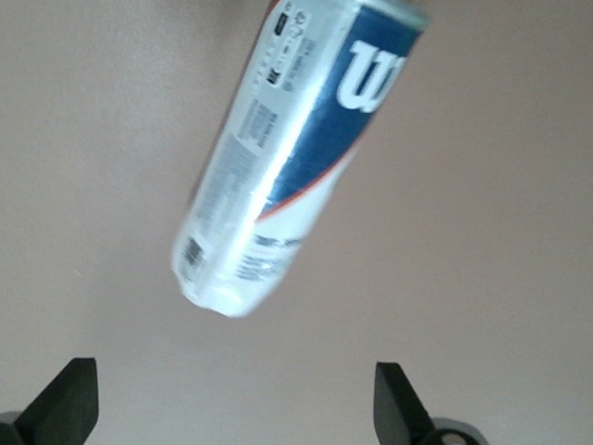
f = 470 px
Relative to the end effector, the can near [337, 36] falls on the right.
Ignoring sideways offset, the can is ahead of the fingertips along the gripper's axis by 2.1 inches.
